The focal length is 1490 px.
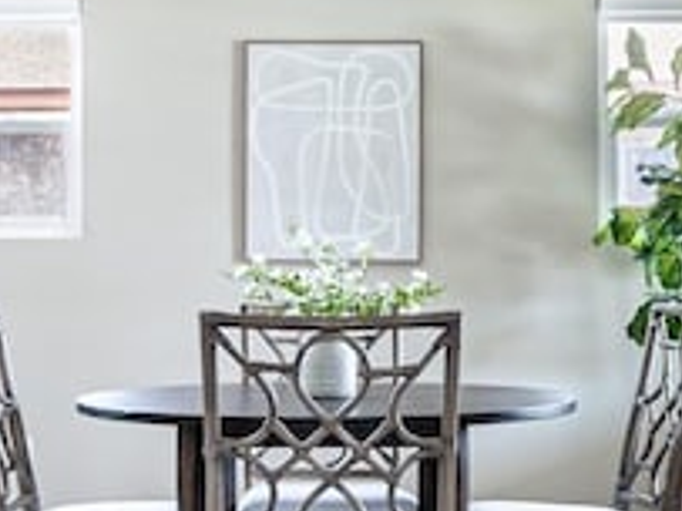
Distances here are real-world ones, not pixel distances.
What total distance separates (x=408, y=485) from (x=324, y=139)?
1.21m

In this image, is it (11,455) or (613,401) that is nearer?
(11,455)

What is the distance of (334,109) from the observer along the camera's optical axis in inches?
202

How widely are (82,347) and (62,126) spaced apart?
779mm

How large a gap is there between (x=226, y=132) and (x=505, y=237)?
3.38 feet

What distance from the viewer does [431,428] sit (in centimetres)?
298

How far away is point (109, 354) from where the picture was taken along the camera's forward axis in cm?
515

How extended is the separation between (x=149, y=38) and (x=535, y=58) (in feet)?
4.40

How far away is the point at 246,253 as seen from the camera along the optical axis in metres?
5.14

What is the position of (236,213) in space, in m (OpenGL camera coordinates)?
(-0.36, 0.14, -5.15)

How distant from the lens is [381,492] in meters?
3.97

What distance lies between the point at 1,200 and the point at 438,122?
1.55 m

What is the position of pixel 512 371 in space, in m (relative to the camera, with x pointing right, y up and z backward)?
(0.59, -0.40, -5.14)

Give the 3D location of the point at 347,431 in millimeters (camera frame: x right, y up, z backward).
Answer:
(13, -338, -2839)

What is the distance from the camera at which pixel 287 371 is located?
8.97 ft

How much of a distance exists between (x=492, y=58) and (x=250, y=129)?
2.86 ft

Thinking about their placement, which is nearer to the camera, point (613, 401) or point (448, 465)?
point (448, 465)

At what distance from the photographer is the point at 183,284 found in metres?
5.15

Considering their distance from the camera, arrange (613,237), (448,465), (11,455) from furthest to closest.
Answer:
1. (613,237)
2. (11,455)
3. (448,465)

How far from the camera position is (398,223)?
5.12 metres

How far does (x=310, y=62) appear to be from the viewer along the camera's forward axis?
5143mm

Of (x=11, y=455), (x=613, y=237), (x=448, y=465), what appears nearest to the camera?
(x=448, y=465)
